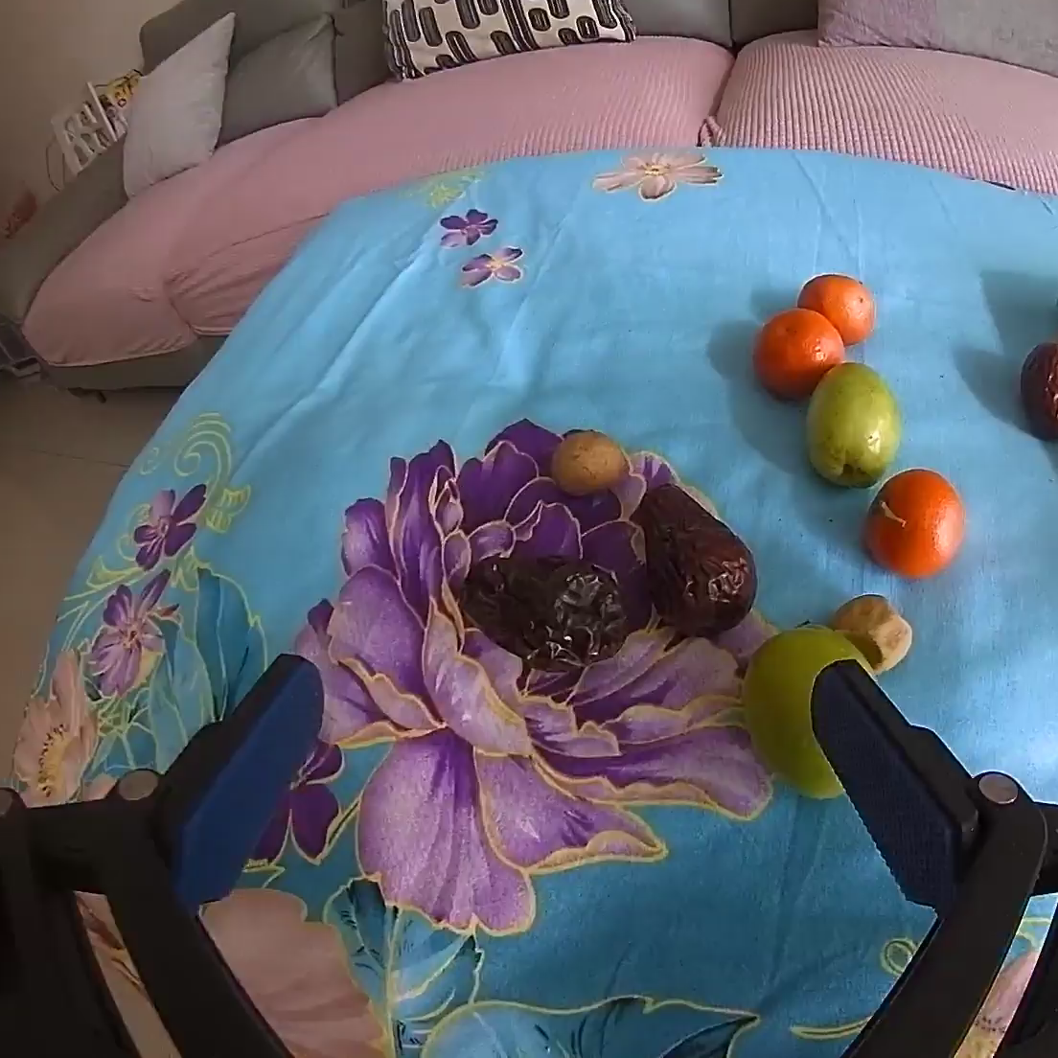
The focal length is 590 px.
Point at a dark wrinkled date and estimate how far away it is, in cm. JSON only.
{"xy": [698, 563], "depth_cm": 16.9}
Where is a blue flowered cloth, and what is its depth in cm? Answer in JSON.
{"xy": [501, 857], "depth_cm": 15.5}
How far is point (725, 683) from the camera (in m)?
0.173
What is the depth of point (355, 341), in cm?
31.3
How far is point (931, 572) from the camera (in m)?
0.160
